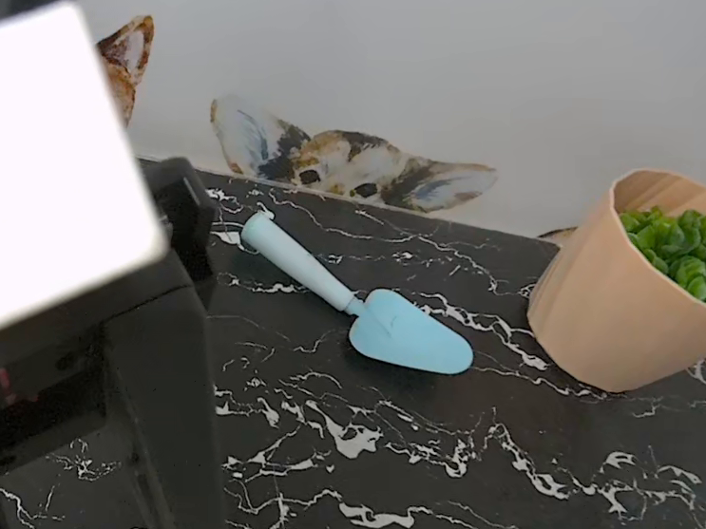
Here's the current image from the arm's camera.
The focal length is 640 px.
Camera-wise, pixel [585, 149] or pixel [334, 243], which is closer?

Pixel [334, 243] is nearer.

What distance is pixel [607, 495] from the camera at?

Roughly 54.2cm from the viewpoint.

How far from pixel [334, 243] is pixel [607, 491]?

They're about 26.8cm apart.

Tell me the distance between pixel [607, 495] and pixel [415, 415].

14.8cm

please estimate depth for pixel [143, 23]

The camera is 52.9cm from pixel [143, 23].

